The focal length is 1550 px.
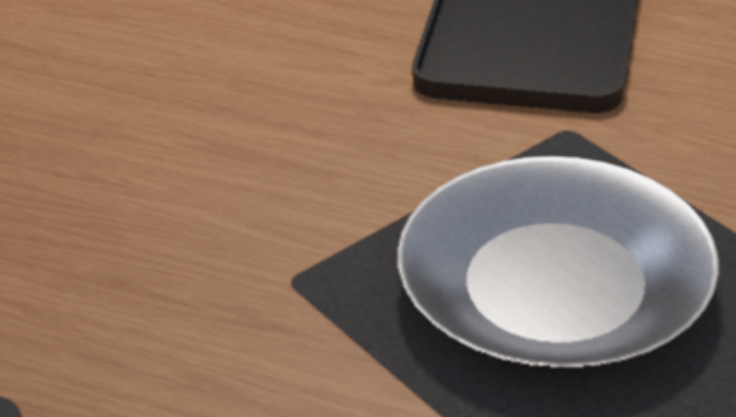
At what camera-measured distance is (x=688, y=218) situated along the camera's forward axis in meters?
0.83

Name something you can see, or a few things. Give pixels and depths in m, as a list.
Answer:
- plate (558,261): 0.835 m
- tray (528,32): 1.013 m

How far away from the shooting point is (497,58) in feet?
3.25

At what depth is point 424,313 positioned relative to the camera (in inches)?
30.70

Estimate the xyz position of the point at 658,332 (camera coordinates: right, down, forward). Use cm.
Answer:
(14.4, 6.1, 76.9)

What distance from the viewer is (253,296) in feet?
2.72

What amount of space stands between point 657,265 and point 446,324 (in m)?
0.13

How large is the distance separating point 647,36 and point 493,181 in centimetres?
20.5

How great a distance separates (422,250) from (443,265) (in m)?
0.01

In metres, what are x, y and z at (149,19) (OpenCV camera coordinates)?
(-0.148, -0.128, 1.050)

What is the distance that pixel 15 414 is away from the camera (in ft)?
2.42

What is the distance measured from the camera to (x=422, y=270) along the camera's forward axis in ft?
2.67

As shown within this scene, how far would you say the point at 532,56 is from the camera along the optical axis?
99.1cm

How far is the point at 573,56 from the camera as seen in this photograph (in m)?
0.99

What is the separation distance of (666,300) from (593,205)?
8.4 centimetres
